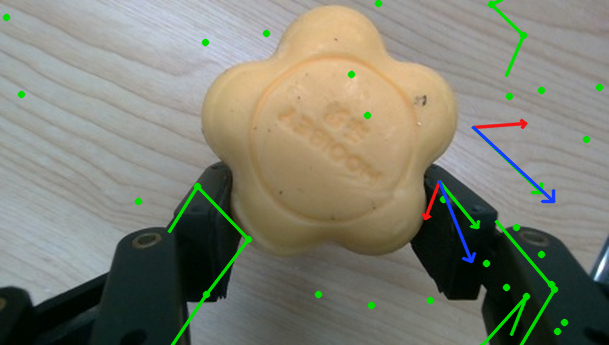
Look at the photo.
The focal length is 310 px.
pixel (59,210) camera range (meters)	0.135
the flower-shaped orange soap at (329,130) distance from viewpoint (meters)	0.058
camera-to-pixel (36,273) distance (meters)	0.137
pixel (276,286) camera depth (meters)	0.140
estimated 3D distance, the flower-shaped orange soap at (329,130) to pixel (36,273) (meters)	0.155
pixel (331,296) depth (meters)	0.141
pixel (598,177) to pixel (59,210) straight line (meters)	0.244
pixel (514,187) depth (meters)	0.144
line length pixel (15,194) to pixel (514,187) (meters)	0.222
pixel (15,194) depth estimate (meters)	0.133
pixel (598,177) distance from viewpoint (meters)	0.145
